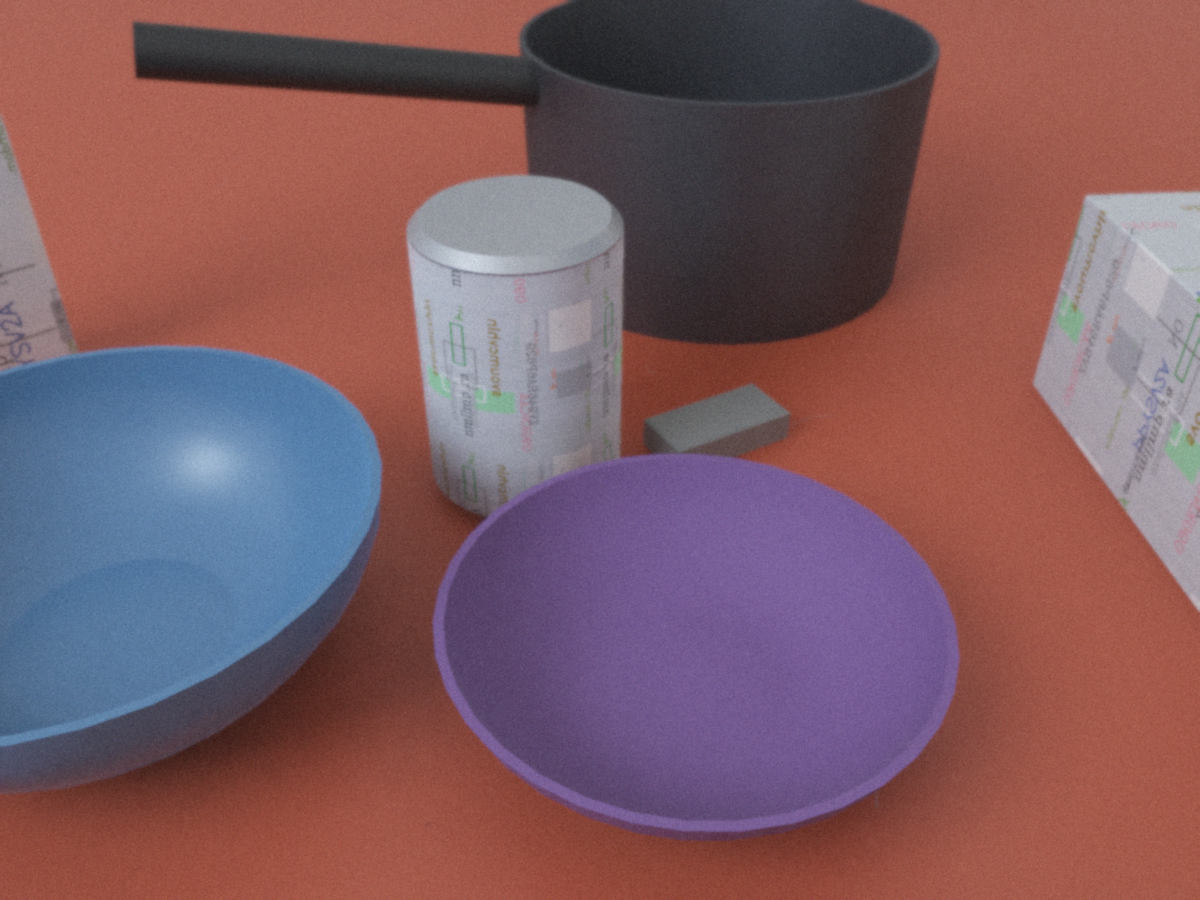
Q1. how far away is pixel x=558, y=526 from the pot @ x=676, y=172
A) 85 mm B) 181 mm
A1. B) 181 mm

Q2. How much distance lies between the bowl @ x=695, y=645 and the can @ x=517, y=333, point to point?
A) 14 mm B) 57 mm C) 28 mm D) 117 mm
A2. D) 117 mm

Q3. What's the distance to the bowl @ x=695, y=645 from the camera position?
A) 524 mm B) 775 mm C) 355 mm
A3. C) 355 mm

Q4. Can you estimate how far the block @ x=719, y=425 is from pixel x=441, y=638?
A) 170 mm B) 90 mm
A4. A) 170 mm

